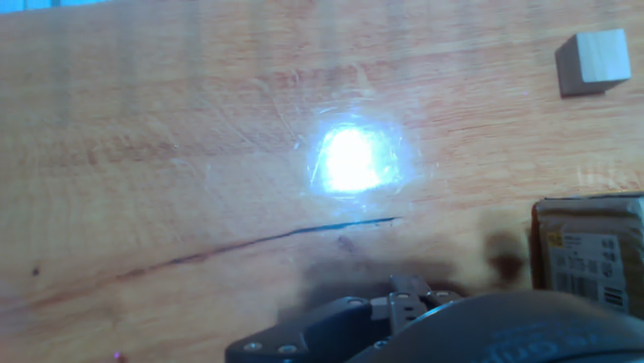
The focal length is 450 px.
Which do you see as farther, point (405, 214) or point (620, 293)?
point (405, 214)

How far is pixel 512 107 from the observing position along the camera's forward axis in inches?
11.62

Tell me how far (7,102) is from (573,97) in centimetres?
37.2

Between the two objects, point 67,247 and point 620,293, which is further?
point 67,247

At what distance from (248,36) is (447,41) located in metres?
0.132

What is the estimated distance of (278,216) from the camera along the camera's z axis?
11.56 inches

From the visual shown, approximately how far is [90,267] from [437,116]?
0.244m

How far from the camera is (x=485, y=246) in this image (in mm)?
289

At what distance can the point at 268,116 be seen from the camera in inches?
11.77

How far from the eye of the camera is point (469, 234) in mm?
290

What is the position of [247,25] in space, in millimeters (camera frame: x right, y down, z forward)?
(-54, -105, 304)

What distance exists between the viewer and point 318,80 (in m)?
0.300

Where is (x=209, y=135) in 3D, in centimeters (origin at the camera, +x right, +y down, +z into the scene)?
(-7.8, -3.1, 29.9)

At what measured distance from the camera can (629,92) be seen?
29.4 cm

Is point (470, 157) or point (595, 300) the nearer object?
point (595, 300)

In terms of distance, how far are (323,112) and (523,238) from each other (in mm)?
151

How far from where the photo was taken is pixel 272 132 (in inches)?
11.73
